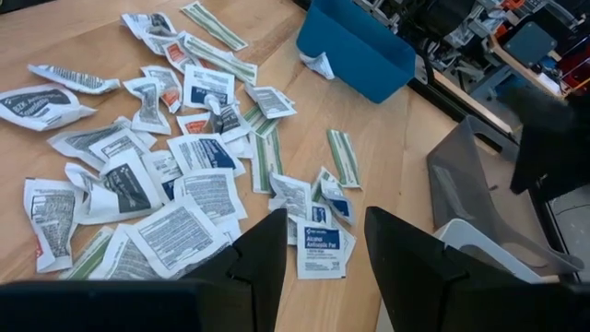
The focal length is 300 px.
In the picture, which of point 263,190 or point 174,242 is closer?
point 174,242

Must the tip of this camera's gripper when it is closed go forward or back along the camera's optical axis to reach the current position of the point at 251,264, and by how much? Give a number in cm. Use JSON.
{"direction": "back", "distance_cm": 4.5}

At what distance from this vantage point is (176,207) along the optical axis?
22.1cm

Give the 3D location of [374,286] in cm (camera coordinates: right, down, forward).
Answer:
(7.2, 11.0, 27.8)

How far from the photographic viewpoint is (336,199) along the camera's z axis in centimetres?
29.6

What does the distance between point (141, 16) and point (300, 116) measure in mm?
203

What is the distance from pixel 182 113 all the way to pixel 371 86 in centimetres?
29.7

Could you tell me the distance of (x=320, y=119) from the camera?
0.384 m

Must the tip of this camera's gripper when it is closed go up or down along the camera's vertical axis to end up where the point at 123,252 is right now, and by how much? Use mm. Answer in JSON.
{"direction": "down", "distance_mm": 35}

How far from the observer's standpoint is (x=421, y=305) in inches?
2.64

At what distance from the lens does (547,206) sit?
1.717ft

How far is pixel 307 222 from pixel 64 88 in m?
0.226

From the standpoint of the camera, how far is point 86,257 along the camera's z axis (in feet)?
0.600

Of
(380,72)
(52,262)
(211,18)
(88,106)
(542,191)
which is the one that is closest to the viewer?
(52,262)

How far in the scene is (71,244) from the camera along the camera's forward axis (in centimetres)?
18.4

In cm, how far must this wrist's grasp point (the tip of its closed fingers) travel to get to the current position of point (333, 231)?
17.3

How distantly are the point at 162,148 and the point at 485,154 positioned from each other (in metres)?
0.443

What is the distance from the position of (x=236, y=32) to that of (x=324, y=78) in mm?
140

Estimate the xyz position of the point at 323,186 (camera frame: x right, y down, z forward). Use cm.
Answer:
(2.6, 1.9, 30.2)

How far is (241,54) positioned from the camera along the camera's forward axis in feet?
1.244

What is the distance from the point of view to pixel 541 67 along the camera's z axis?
1895 mm

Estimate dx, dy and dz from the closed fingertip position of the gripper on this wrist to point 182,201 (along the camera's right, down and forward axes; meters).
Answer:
(-0.097, 0.007, 0.116)

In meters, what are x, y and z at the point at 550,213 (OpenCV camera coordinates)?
(0.441, 0.079, 0.516)

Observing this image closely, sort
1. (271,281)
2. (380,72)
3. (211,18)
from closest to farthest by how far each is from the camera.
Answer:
1. (271,281)
2. (211,18)
3. (380,72)

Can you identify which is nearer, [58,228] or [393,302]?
[393,302]

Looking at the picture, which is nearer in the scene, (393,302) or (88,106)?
(393,302)

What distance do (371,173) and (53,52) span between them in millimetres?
341
